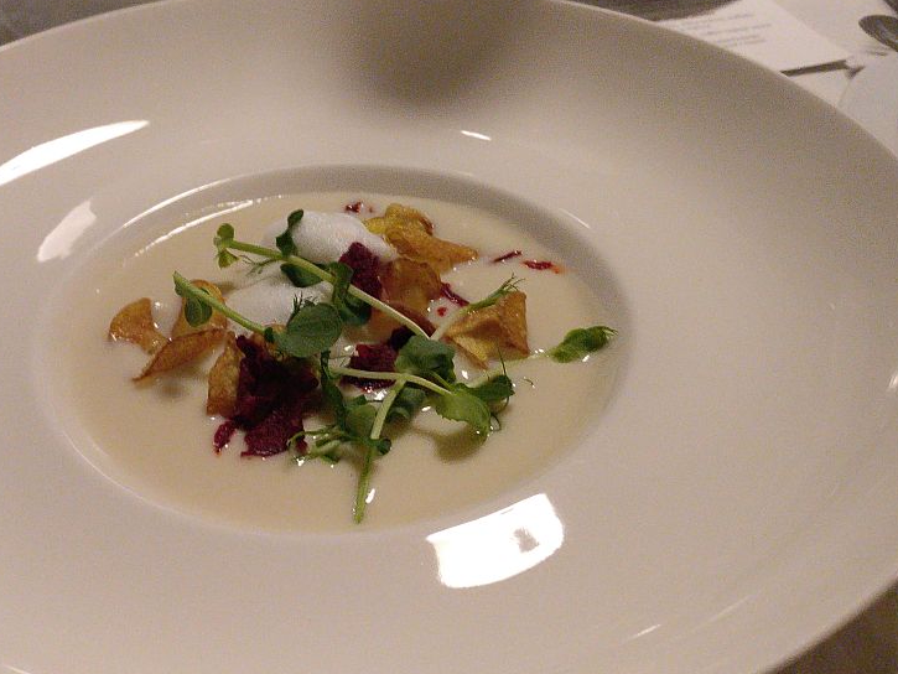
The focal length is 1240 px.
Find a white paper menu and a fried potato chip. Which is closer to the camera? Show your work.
White paper menu: at (662, 5), depth ≈ 40.2 cm
Fried potato chip: at (427, 247), depth ≈ 29.8 cm
Comparison: 29.8 < 40.2
Closer: fried potato chip
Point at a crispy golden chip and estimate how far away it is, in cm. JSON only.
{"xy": [182, 351], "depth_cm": 27.5}
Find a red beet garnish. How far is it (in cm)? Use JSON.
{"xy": [268, 400], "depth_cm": 26.0}
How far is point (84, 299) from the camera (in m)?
0.29
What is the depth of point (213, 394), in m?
0.27
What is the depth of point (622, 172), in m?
0.30
